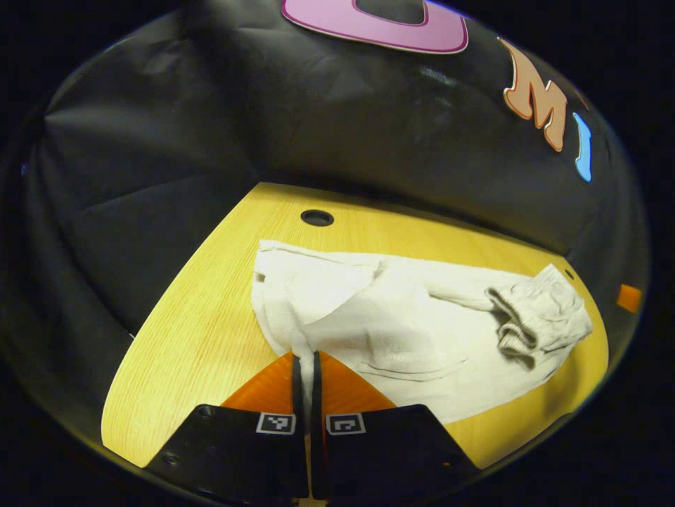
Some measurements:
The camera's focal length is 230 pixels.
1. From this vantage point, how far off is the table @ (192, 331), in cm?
Around 15.6 cm.
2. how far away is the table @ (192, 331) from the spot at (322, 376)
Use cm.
Around 12.7 cm.
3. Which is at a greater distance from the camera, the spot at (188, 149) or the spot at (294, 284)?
The spot at (188, 149).
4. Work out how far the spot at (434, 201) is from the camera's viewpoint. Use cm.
Around 40.8 cm.
